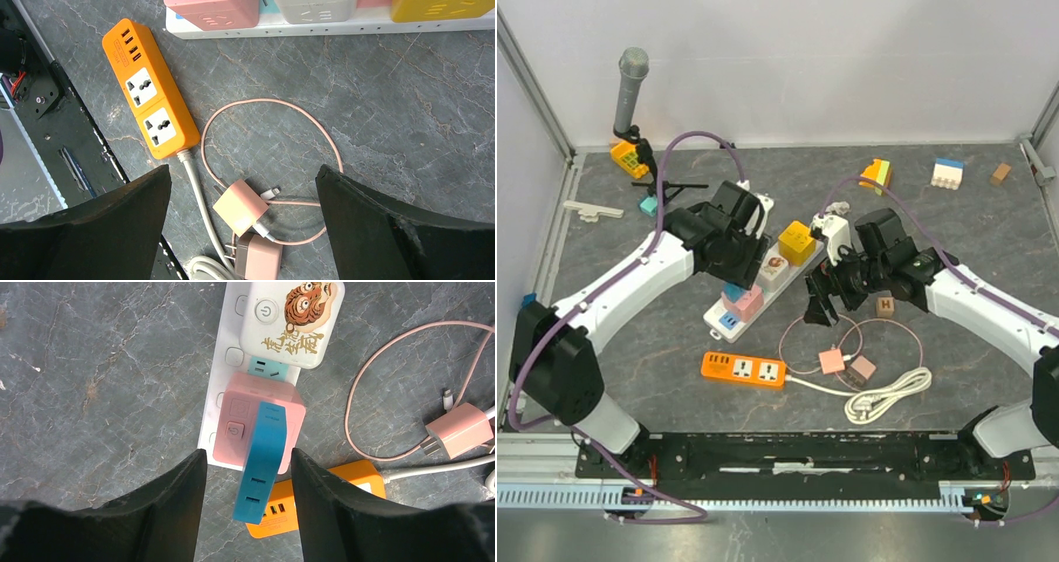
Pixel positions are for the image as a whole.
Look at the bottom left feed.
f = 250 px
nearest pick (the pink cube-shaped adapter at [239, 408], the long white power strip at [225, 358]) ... pink cube-shaped adapter
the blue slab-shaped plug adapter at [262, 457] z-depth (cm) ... 12
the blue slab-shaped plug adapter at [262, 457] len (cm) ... 7
